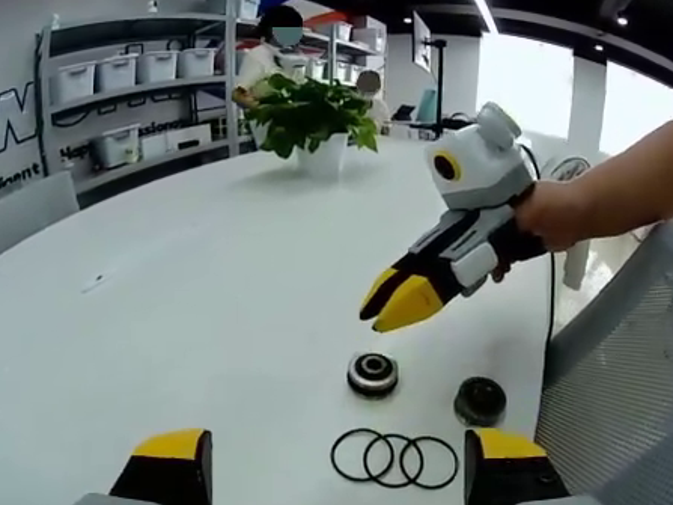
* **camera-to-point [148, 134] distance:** 226.0 cm
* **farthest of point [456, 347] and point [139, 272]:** point [139, 272]
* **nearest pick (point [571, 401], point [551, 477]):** point [551, 477]
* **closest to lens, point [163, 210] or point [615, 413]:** point [615, 413]
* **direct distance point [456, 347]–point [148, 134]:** 285.3 cm
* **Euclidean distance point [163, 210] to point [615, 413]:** 88.1 cm
